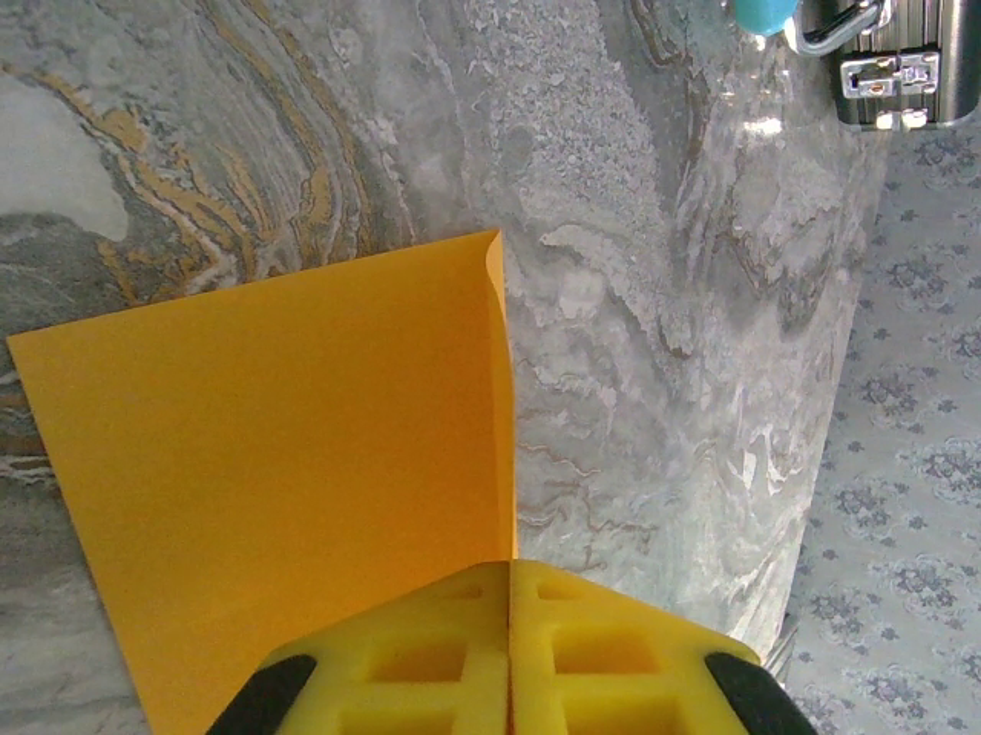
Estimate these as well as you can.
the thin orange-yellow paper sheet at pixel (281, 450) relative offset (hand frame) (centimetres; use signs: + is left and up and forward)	[4.0, 1.2, 2.1]
